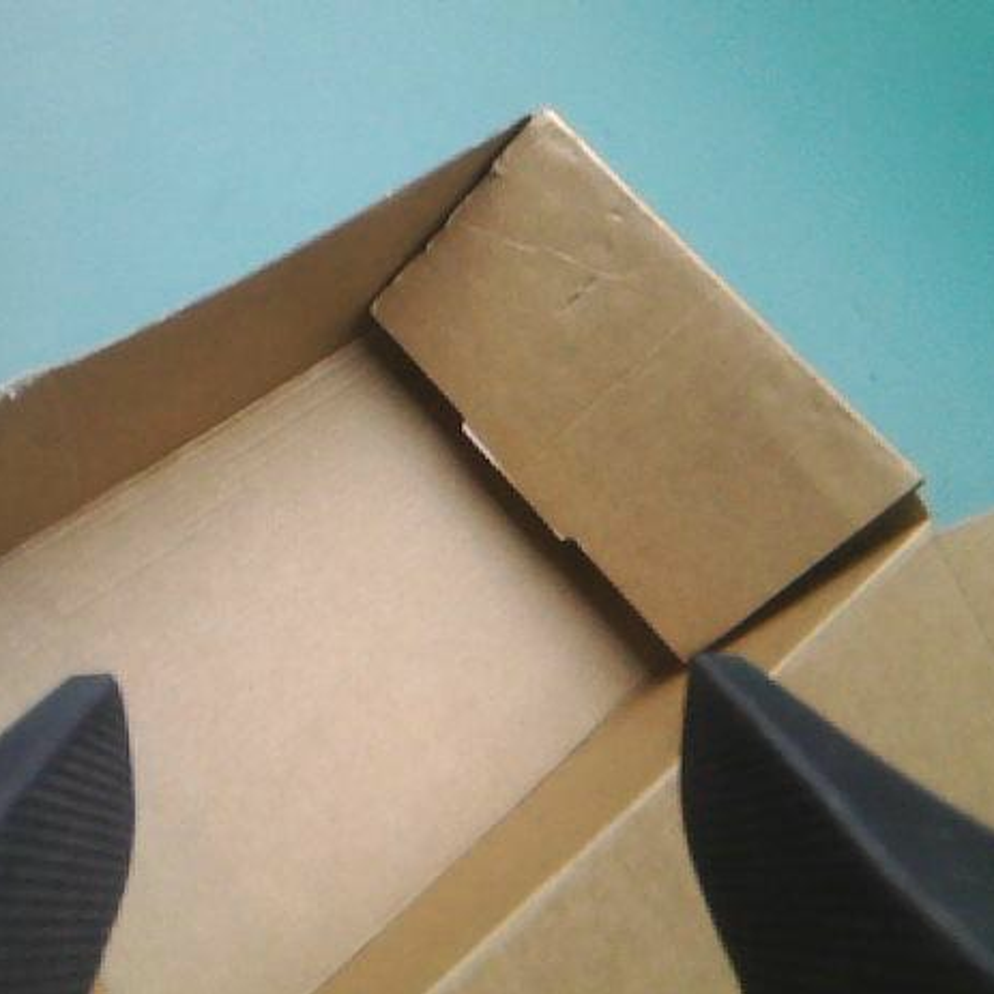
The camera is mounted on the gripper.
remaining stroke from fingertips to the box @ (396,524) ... 269 mm
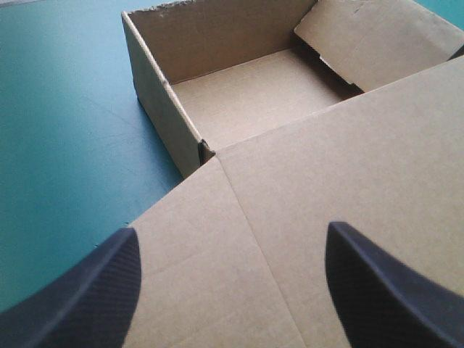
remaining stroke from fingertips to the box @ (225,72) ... 367 mm
